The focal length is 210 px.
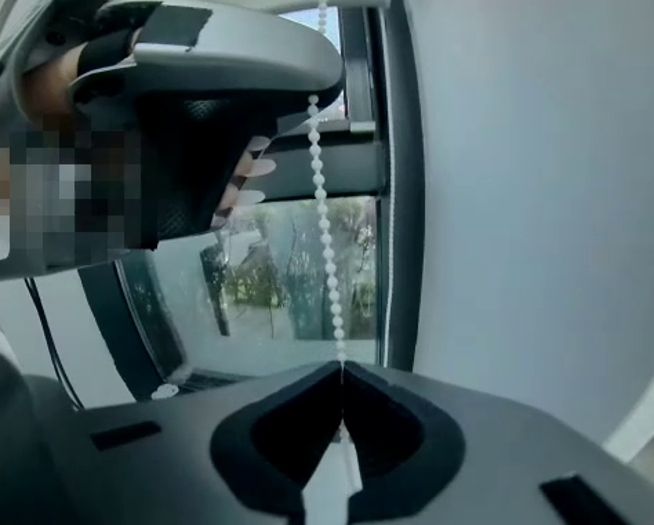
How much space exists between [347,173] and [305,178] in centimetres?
5.7

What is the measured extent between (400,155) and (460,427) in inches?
9.21

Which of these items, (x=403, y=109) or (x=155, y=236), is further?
(x=403, y=109)

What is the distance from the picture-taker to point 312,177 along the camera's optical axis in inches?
10.71

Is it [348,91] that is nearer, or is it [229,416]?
[229,416]

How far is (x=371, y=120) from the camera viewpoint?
8.99 inches

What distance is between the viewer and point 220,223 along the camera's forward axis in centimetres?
10.1

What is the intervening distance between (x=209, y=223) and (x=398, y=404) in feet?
0.371

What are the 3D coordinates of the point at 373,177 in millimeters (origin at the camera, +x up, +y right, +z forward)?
(115, 61, 264)

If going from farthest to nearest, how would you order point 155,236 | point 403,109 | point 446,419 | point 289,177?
1. point 289,177
2. point 403,109
3. point 155,236
4. point 446,419

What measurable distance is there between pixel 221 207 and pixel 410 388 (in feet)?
0.381

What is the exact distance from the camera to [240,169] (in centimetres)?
8.6

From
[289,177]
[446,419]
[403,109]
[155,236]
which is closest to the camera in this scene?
[446,419]

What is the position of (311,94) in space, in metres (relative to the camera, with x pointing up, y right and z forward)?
(0.062, -0.007, 0.065)

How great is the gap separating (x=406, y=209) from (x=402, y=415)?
0.206 metres

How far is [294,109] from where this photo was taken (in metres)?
0.071

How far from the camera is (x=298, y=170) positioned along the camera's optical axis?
272 millimetres

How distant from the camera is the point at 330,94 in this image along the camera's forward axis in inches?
2.68

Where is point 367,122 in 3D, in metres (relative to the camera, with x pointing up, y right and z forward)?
(0.176, 0.049, 0.229)

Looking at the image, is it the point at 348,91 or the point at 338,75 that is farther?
the point at 348,91

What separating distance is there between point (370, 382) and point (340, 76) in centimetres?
12.4

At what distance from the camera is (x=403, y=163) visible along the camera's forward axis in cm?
20.6

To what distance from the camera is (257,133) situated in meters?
0.077
